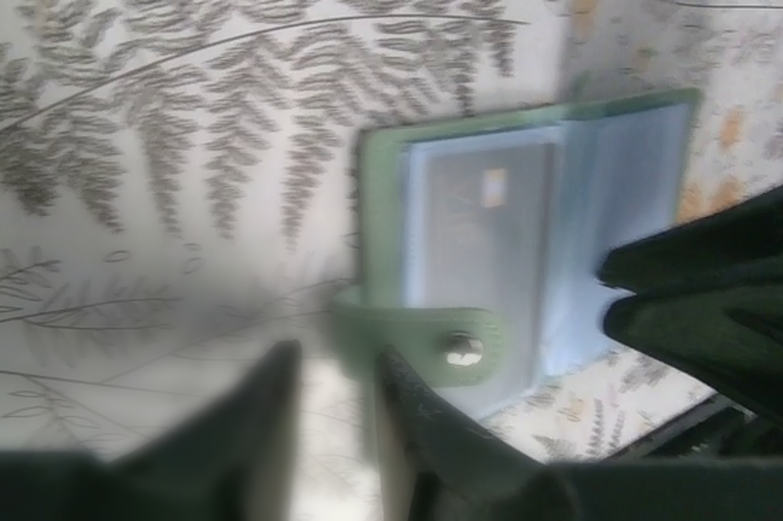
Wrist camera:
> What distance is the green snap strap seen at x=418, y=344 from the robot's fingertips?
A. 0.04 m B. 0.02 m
B. 0.02 m
